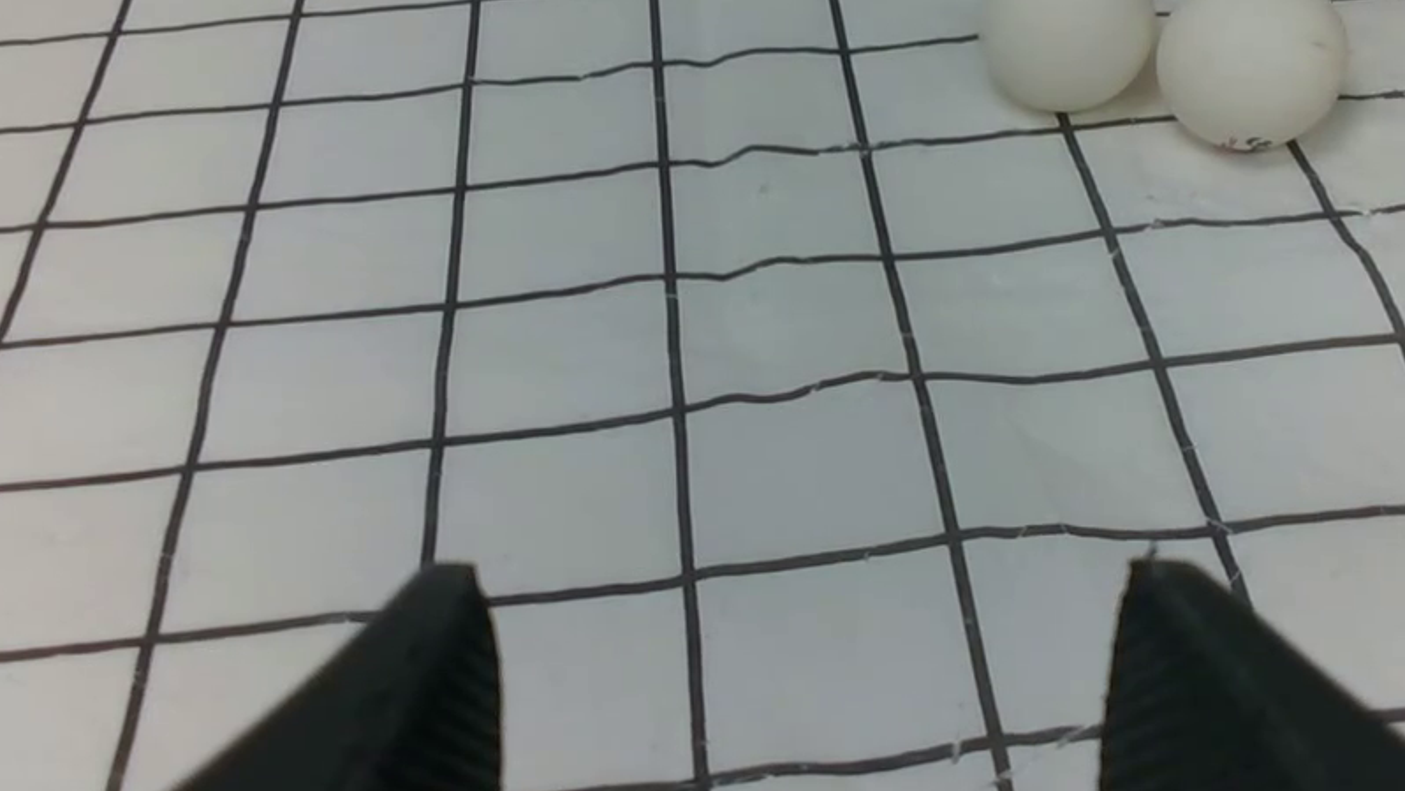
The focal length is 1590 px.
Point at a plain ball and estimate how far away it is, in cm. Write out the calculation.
Location: (1069, 30)
Edge pixels: (979, 31), (1156, 21)
Apparent size = √((1156 - 979)² + (31 - 21)²) = 177 px
Actual size ≈ 4.0 cm
Depth = focal length · actual size / apparent size = 1590 · 4.0 / 177 = 35.9 cm
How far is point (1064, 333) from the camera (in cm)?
32.6
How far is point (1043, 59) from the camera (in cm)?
36.5
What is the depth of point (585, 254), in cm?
35.2
